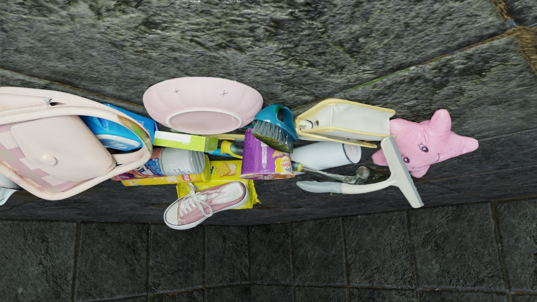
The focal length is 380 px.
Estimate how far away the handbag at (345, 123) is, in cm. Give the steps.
Edges: (296, 117), (389, 128)
True size across the line of sight ≈ 17.9 cm
Apparent size = √((389 - 296)² + (128 - 117)²) = 94 px
Distance = focal length × true size / apparent size = 380 × 17.9 / 94 = 72.4 cm
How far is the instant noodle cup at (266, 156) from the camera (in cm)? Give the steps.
Edges: (239, 176), (294, 176)
True size across the line of sight ≈ 11.1 cm
Apparent size = 294 - 239 = 55 px
Distance = focal length × true size / apparent size = 380 × 11.1 / 55 = 76.7 cm
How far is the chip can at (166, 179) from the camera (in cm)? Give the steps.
Edges: (123, 185), (208, 159)
True size across the line of sight ≈ 22.5 cm
Apparent size = √((208 - 123)² + (185 - 159)²) = 89 px
Distance = focal length × true size / apparent size = 380 × 22.5 / 89 = 96.1 cm
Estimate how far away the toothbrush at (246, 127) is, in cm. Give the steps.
Edges: (172, 131), (254, 124)
True size across the line of sight ≈ 15.7 cm
Apparent size = √((254 - 172)² + (131 - 124)²) = 82 px
Distance = focal length × true size / apparent size = 380 × 15.7 / 82 = 72.8 cm
